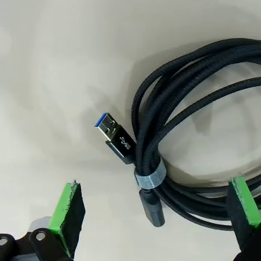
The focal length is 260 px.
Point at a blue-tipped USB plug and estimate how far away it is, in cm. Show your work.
Position in the image: (111, 133)
Edge pixels: (109, 146), (126, 131)
Apparent span = √((126 − 109)² + (146 − 131)²) = 23 px
Physical span ≈ 1.3 cm
Depth = focal length × physical span ÷ apparent span = 260 × 1.3 ÷ 23 = 14.7 cm
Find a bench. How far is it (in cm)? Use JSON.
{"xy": [13, 52], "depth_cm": 13.7}
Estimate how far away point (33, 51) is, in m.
0.137
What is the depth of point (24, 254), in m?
0.086
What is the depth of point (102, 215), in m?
0.197
